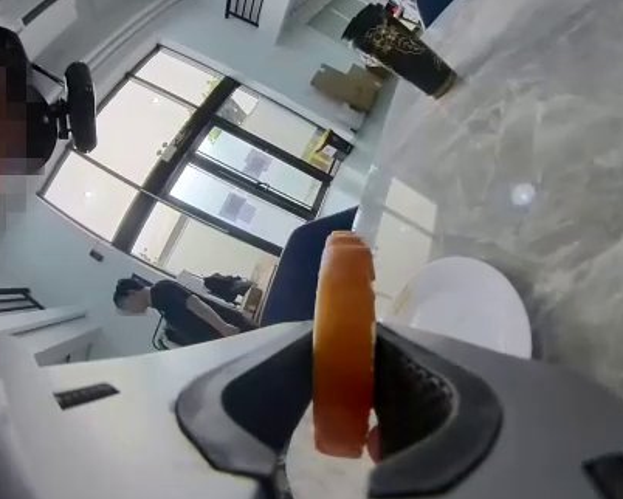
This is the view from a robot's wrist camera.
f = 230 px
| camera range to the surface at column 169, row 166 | 3.24m |
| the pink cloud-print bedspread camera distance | No pink cloud-print bedspread in this image |
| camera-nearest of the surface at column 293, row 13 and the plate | The plate |
